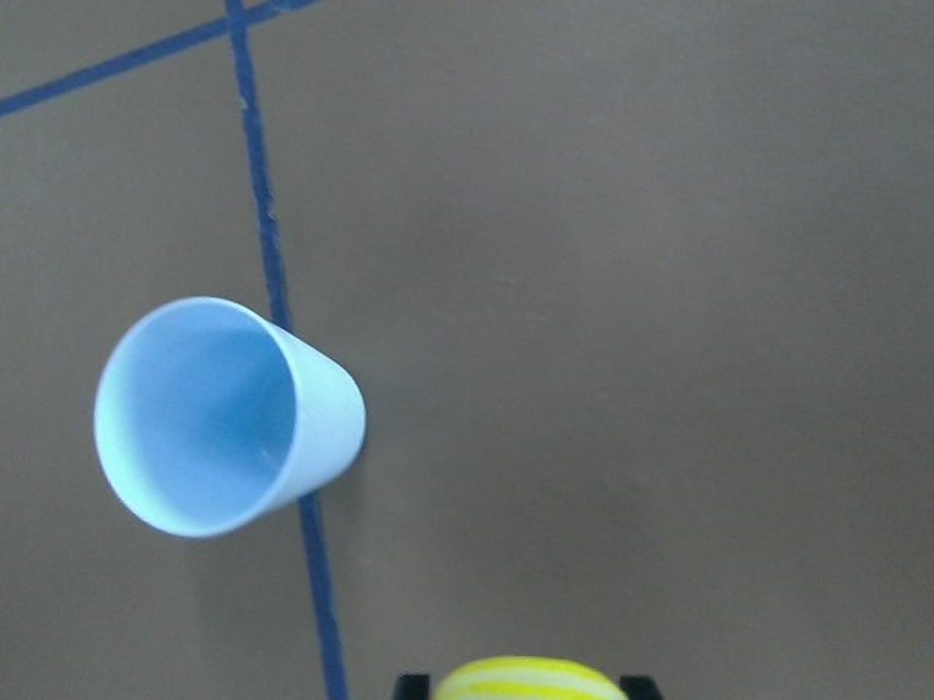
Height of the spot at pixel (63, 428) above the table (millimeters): 0
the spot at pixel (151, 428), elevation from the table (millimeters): 64
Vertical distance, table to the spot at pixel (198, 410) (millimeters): 38
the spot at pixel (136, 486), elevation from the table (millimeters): 78
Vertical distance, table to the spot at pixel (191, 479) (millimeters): 54
